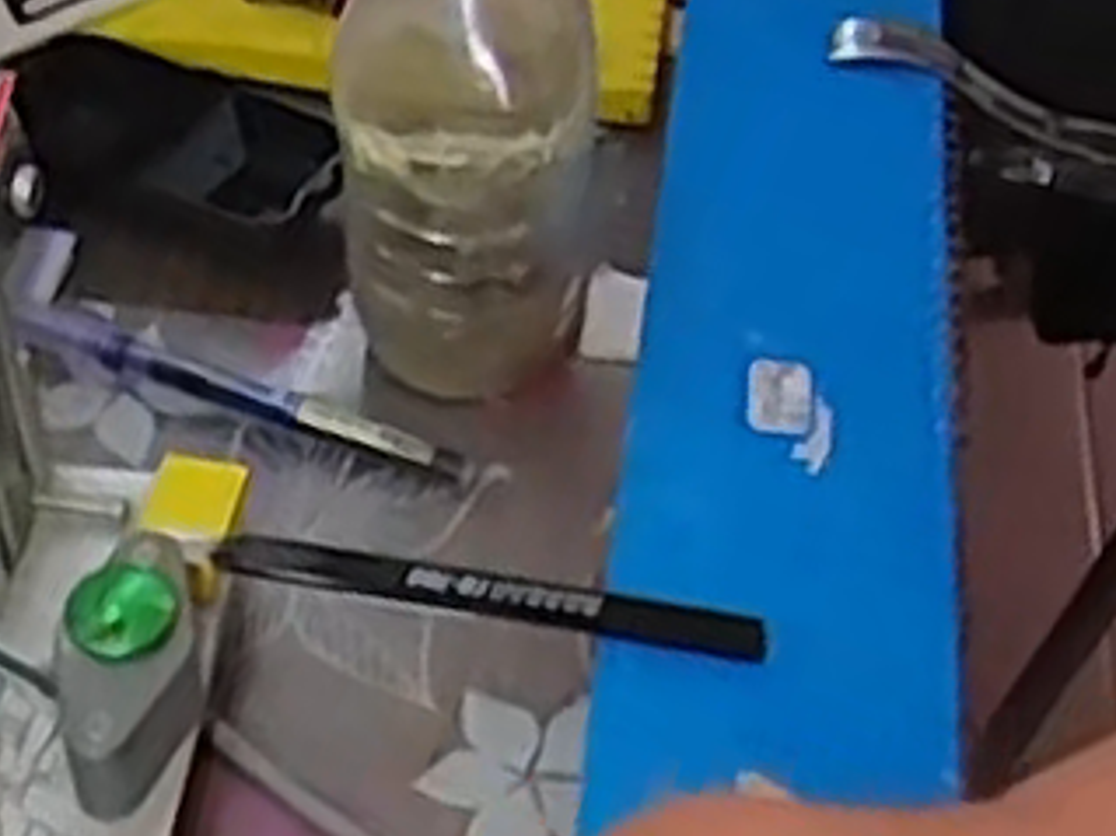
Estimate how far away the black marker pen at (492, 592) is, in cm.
45.9
